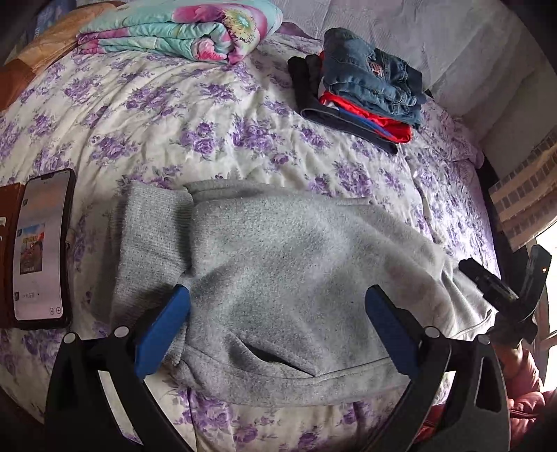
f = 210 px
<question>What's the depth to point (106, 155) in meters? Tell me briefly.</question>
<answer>It's 0.155m away.</answer>
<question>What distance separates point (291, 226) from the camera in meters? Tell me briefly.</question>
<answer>It's 0.145m away.</answer>
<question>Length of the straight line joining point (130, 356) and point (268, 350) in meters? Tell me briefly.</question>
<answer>About 0.096m.</answer>
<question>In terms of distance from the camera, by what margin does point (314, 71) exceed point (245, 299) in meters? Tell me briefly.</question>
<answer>0.202m.</answer>
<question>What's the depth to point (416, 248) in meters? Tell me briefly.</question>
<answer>Looks like 0.224m.</answer>
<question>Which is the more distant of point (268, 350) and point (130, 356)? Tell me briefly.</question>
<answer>That would be point (268, 350).</answer>
